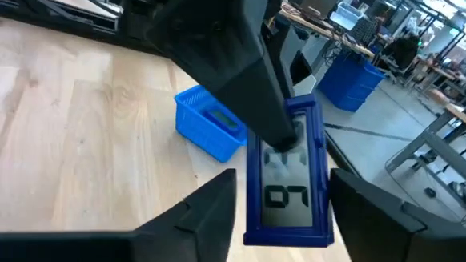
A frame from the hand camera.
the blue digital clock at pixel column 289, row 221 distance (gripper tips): 1.8 cm.
